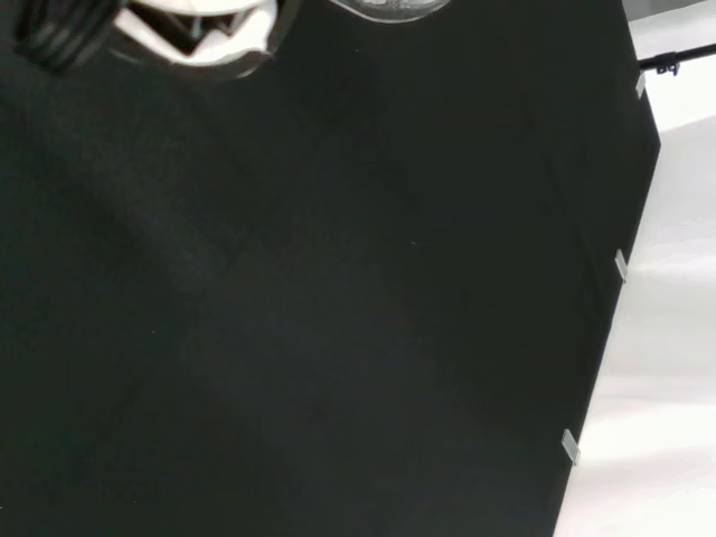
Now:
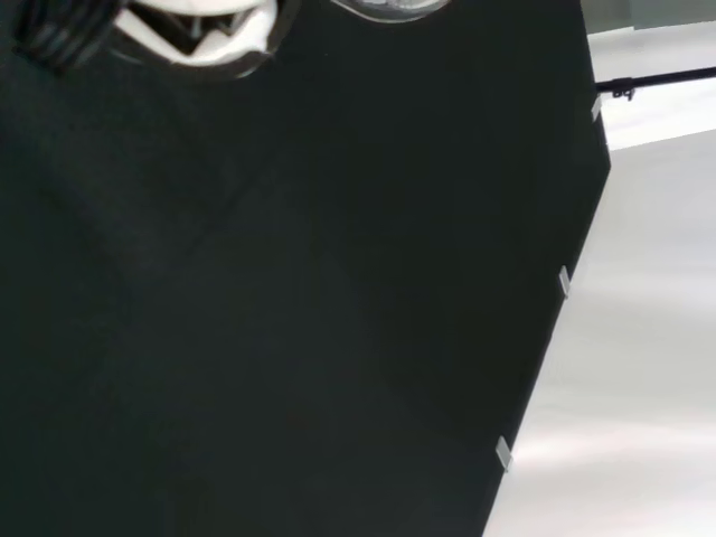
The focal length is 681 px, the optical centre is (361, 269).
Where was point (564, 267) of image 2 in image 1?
[619, 251]
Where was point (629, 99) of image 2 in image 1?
[674, 73]
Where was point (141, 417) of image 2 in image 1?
[197, 424]
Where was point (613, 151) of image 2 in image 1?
[662, 131]
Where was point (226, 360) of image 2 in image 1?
[278, 364]
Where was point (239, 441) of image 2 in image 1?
[297, 444]
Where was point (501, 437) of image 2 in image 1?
[567, 430]
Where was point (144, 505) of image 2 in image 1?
[207, 512]
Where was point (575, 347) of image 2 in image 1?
[637, 333]
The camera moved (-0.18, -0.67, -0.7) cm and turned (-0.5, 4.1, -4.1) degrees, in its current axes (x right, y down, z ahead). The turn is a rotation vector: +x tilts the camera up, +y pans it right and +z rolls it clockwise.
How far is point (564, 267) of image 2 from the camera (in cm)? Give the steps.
Match in image 1: (619, 251)
Lens distortion: small
With the camera's turn undone = (619, 251) rotated by (0.5, -4.1, 4.1) degrees = (566, 262)
Parallax in y = 262 − 267 = -5 px, too small to triangulate
Estimated depth ≈ 88.9 cm
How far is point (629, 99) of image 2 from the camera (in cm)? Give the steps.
Match in image 1: (674, 73)
Lens distortion: small
With the camera's turn undone = (674, 73) rotated by (0.5, -4.1, 4.1) degrees = (630, 93)
Parallax in y = 93 − 99 = -6 px, too small to triangulate
Estimated depth ≈ 117.3 cm
